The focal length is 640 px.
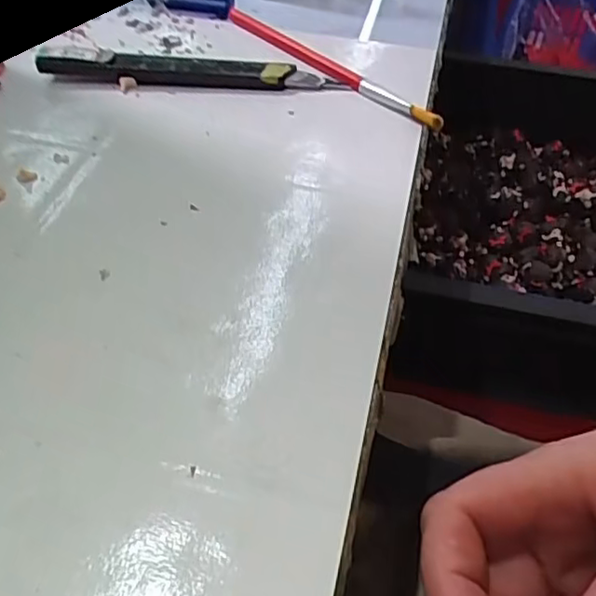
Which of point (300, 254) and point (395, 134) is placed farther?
point (395, 134)

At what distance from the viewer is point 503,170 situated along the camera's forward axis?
72.3cm

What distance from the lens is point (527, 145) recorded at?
729 millimetres

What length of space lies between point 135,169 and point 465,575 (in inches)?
7.46

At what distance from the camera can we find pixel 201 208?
246 mm

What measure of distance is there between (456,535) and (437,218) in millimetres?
509

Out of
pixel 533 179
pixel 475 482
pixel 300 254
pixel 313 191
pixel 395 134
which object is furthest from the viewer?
pixel 533 179

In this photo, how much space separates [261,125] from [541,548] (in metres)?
0.201

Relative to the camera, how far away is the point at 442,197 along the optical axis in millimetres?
680

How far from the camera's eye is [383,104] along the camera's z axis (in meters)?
0.295

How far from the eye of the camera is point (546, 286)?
585mm

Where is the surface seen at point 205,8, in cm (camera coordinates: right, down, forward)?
(-5.1, -15.8, 35.0)

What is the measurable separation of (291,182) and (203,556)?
14.9cm

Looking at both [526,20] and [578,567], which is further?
[526,20]

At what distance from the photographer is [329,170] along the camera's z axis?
0.260m

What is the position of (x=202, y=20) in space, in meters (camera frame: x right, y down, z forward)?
(-0.052, -0.150, 0.347)

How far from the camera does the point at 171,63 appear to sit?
29.6 centimetres

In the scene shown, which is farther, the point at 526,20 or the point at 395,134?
the point at 526,20

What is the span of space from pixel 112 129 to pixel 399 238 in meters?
0.133

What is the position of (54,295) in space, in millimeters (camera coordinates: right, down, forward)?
(-101, -1, 265)

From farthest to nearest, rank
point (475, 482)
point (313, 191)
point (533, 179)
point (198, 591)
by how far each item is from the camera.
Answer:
1. point (533, 179)
2. point (313, 191)
3. point (475, 482)
4. point (198, 591)

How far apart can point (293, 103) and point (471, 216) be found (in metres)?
0.411

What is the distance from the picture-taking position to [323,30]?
354 mm
